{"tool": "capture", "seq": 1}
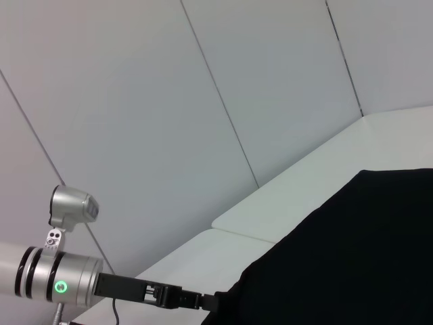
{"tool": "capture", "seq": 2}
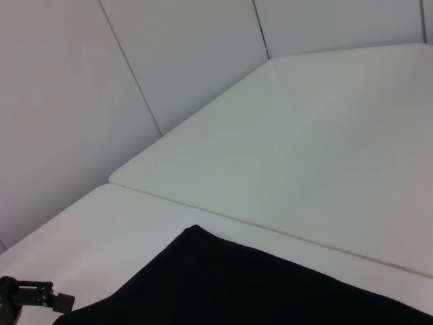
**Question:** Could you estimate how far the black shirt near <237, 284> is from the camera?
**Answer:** I'd estimate 44.6 cm.

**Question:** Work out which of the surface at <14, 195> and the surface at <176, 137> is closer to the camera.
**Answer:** The nearer one is the surface at <14, 195>.

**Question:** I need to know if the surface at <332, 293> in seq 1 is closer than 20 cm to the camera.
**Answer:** nope

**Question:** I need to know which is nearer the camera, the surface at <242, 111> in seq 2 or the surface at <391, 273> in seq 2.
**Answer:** The surface at <391, 273> in seq 2 is the nearer one.

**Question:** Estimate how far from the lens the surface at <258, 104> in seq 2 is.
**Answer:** The camera is 88.5 cm from the surface at <258, 104> in seq 2.

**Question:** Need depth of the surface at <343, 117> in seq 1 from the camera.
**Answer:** Maybe 112.4 cm.

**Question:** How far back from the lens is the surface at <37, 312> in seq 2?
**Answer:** Somewhere near 53.6 cm.

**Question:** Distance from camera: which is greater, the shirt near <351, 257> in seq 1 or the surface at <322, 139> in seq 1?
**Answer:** The more distant is the surface at <322, 139> in seq 1.

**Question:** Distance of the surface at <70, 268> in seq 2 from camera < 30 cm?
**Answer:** nope

